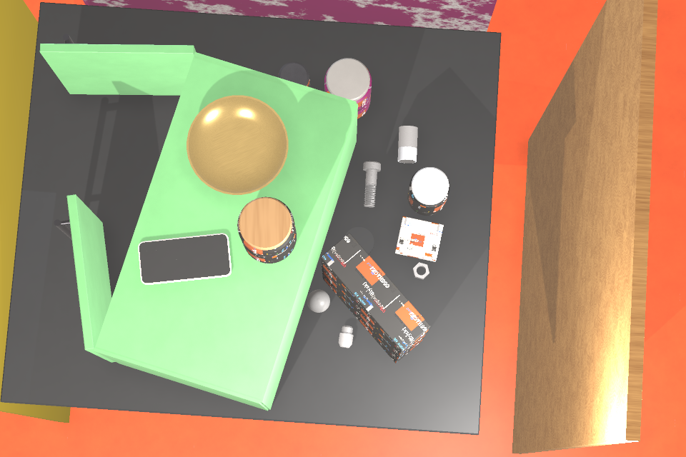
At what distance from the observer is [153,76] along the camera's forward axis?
2.716 m

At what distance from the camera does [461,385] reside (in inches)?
109.24

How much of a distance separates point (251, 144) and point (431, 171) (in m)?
0.344

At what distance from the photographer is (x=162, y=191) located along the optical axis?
8.297ft

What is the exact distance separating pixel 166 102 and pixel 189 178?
35.7 cm

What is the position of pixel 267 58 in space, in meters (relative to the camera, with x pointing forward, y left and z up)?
(2.862, 0.134, 0.304)

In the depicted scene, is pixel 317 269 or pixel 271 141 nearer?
pixel 271 141

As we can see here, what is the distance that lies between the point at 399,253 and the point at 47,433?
1.258m

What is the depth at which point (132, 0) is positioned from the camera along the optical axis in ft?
10.928

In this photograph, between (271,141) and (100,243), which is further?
(100,243)

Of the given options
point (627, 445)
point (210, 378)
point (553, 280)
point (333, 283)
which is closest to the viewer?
point (210, 378)

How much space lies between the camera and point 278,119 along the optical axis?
2513 mm

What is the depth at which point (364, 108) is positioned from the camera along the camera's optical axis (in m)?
2.802

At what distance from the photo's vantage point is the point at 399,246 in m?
2.785

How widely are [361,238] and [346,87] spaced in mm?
274

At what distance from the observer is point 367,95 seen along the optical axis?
272.1 cm

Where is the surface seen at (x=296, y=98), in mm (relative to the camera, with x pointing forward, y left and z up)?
(2552, 73, 206)
